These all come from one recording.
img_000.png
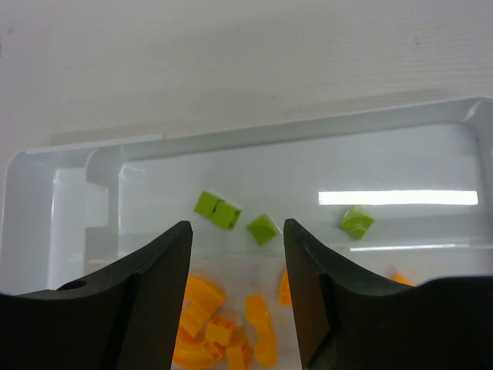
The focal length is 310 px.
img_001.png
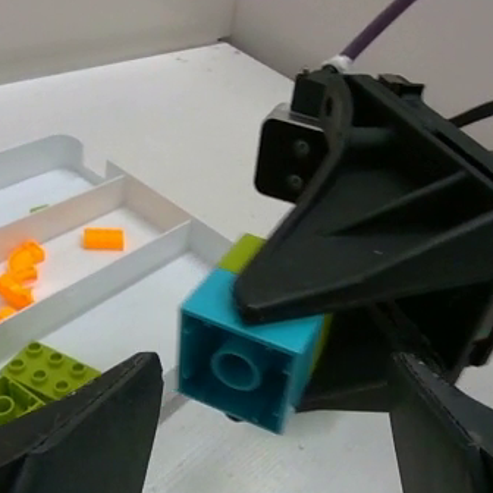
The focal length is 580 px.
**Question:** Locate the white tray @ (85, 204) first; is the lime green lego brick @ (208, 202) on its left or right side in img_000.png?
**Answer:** right

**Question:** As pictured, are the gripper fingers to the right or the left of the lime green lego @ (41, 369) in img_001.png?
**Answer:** right

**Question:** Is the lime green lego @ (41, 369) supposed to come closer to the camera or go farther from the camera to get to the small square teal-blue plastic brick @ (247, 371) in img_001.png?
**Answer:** closer

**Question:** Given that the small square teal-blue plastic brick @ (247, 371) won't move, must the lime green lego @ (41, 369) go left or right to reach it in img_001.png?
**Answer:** right

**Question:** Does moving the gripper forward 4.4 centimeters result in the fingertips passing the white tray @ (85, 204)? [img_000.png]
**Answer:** no

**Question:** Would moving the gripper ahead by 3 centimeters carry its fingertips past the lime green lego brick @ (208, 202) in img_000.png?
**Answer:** no

